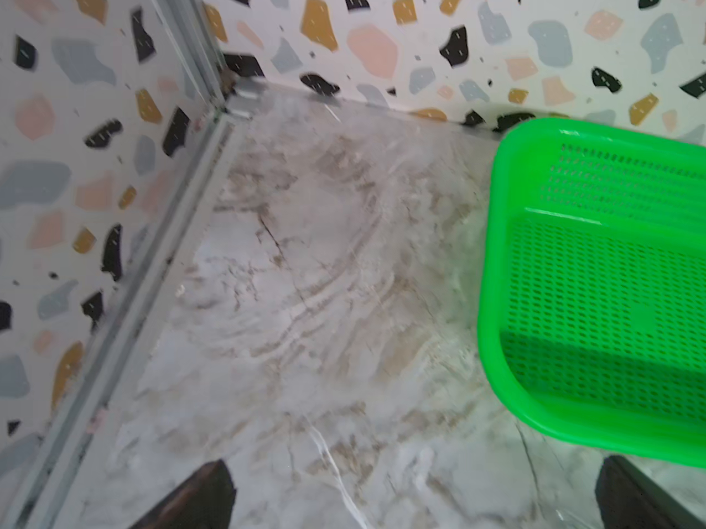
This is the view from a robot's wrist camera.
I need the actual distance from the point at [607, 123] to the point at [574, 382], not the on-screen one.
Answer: I'd say 28.8 centimeters.
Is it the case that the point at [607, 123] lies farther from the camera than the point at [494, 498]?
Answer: Yes
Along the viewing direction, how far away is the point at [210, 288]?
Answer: The depth is 38.3 centimeters.
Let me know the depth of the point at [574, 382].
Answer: Close to 31.5 centimeters.
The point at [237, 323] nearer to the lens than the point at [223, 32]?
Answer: Yes
